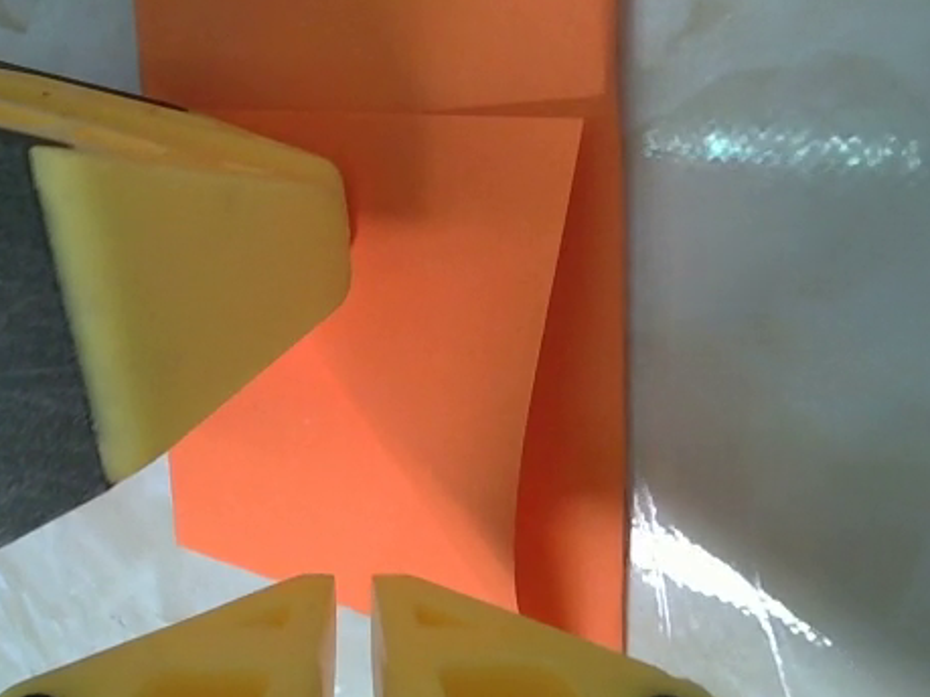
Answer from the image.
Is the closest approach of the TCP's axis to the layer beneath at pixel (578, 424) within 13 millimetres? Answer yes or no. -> No.
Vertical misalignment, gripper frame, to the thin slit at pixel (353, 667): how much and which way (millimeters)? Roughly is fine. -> 50 millimetres down in the wrist view.
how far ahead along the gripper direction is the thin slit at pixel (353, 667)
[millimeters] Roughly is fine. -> The thin slit at pixel (353, 667): 34 millimetres.
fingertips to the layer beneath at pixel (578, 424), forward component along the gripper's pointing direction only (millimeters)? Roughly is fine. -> 22 millimetres more.
